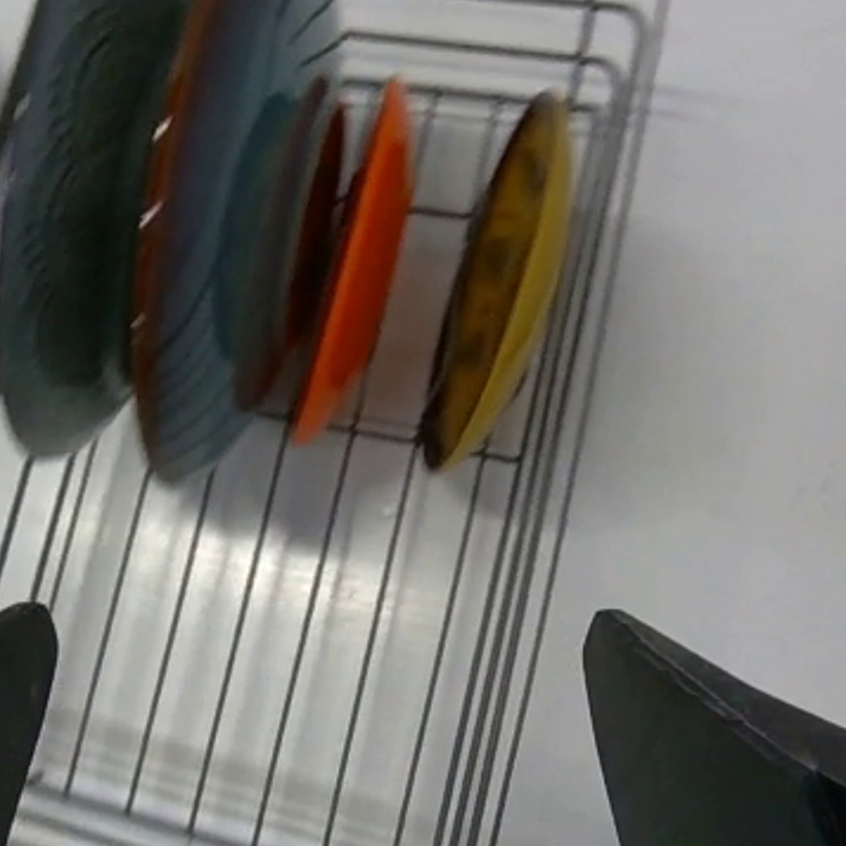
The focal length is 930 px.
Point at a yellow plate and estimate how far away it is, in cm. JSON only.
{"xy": [479, 382], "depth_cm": 34.2}
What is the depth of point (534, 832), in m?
0.40
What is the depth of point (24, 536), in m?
0.46
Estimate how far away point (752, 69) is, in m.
0.44
